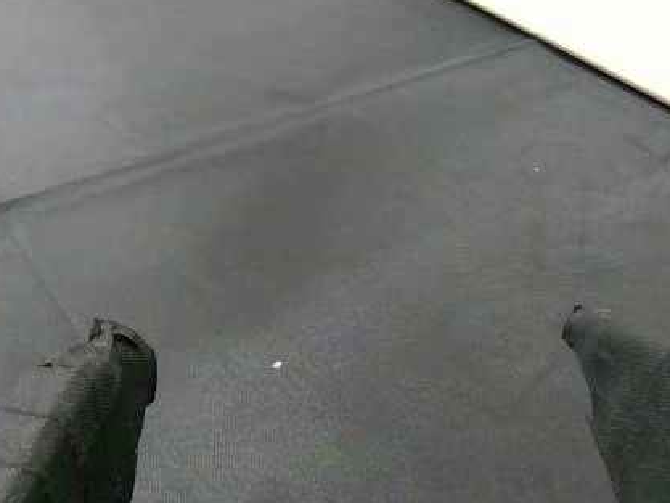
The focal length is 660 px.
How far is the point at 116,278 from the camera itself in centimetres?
19.6

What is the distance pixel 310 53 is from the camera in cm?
32.1

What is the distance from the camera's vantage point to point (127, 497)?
90mm

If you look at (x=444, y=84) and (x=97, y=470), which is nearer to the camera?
(x=97, y=470)

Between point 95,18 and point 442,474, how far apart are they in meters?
0.290

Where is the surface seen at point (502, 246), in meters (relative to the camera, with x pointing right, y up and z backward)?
(0.056, 0.001, -0.224)

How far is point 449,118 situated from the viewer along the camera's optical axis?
0.286 metres

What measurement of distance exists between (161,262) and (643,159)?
0.649 feet

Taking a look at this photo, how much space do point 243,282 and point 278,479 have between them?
0.222 feet

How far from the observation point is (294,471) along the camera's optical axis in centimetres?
15.3

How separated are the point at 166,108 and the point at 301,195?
8.0cm

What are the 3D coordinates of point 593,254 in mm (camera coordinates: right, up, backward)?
(87, -1, -224)

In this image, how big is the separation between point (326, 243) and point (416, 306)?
3.8 centimetres

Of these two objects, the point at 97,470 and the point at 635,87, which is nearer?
the point at 97,470

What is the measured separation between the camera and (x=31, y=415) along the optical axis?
0.070 m

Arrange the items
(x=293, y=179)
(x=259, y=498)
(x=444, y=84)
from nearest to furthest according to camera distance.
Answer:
(x=259, y=498)
(x=293, y=179)
(x=444, y=84)

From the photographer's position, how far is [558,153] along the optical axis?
271 mm

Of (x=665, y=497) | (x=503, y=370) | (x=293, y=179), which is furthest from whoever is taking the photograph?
(x=293, y=179)

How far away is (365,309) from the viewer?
196 millimetres

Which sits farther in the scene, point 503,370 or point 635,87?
point 635,87

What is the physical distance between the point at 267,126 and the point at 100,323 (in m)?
0.184

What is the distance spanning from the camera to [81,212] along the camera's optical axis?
217mm

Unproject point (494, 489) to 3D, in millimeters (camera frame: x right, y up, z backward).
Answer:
(38, -57, -155)
